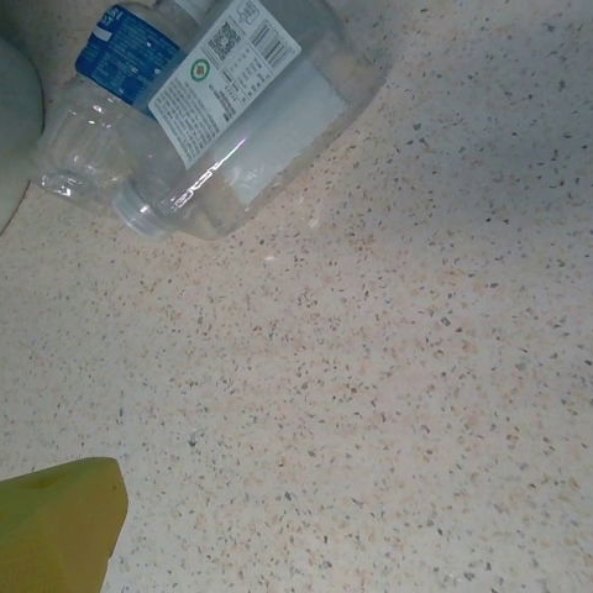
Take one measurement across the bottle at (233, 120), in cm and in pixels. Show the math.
Real size ≈ 9.2 cm
Opposite edges: (173, 62), (292, 177)
Apparent size = √((292 - 173)² + (177 - 62)²) = 165 px
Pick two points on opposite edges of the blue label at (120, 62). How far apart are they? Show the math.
Real size ≈ 4.5 cm
Opposite edges: (104, 87), (146, 24)
Apparent size = √((146 - 104)² + (87 - 24)²) = 76 px
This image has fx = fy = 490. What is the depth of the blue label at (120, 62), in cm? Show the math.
Distance = focal length × real size / apparent size = 490 × 4.5 / 76 = 29.0 cm
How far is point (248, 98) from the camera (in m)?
0.240
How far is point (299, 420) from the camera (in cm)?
25.8
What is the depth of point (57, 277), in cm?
36.5
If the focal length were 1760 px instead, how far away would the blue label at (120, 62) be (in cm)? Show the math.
Distance = focal length × real size / apparent size = 1760 × 4.5 / 76 = 104.2 cm
